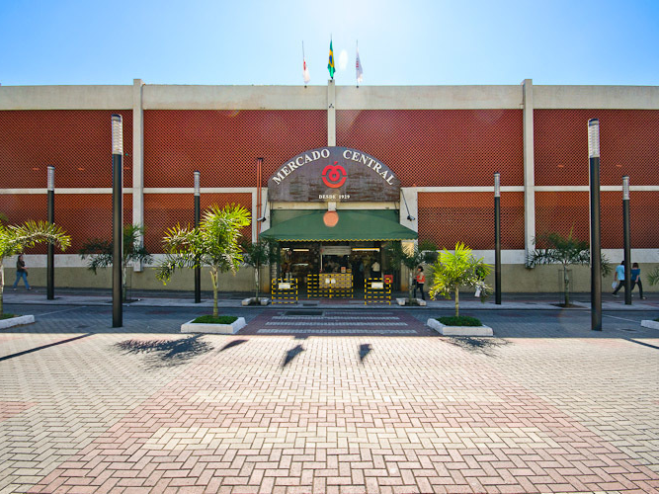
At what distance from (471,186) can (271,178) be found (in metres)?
12.4

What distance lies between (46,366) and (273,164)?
1724cm

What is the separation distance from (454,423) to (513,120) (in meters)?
22.7

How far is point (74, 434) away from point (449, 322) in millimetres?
9627

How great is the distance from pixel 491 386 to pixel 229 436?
453 cm

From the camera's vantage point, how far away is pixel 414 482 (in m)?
3.59

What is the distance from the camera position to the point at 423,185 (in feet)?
74.2

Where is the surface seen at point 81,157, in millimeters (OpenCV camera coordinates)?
(-15590, -5630, 23021)

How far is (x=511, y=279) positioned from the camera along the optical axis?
71.6 ft

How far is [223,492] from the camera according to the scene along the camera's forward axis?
344 cm

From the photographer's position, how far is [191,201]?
22.7 m

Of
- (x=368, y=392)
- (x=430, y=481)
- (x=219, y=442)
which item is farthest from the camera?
(x=368, y=392)

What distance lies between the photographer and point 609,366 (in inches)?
300

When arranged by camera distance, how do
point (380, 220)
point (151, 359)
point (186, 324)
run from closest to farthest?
point (151, 359)
point (186, 324)
point (380, 220)

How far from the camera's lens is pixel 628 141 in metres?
22.6

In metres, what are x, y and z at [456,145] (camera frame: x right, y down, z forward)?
(8.07, -6.41, 22.70)

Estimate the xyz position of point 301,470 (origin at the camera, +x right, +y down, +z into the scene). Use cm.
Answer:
(-29, 235, 381)

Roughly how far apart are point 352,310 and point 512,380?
9.78 metres

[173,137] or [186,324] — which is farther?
[173,137]

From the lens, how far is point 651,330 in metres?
11.5

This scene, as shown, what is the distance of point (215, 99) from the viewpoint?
2276cm

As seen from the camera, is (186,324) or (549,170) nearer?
(186,324)
